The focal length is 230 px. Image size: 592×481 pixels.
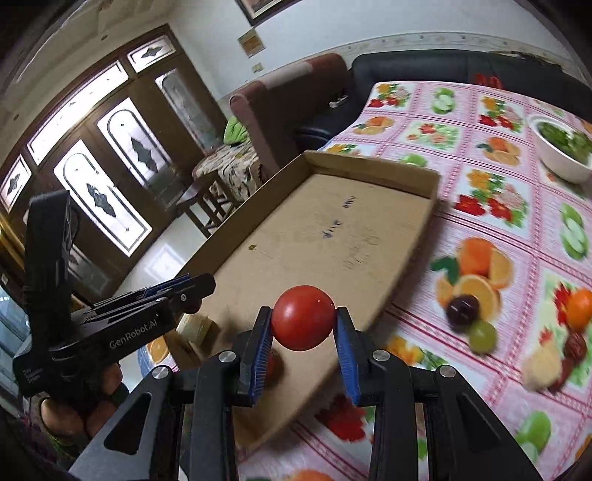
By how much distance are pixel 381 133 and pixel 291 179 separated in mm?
196

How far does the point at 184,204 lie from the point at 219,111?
2.032 meters

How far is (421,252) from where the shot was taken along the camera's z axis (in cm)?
19.5

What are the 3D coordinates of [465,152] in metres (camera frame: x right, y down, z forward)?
(0.243, -0.152, 0.249)

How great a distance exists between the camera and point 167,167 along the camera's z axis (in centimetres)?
246.1

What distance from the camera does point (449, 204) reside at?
214mm

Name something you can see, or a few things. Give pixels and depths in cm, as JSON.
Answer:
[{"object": "tomato", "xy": [303, 322], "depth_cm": 10.2}]

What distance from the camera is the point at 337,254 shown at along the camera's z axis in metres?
0.225

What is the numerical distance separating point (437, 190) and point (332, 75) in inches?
64.78

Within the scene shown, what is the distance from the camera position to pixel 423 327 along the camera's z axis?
154 mm

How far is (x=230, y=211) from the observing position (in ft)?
6.132

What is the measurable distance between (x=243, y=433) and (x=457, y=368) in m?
0.166

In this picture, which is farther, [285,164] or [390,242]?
[285,164]

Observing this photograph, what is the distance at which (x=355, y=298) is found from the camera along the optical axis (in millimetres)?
189

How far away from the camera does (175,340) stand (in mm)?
201

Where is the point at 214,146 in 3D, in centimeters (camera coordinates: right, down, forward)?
(-126.4, -156.1, 286.1)

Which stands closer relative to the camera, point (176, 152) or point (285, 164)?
point (285, 164)

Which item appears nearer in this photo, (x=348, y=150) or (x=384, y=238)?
(x=384, y=238)
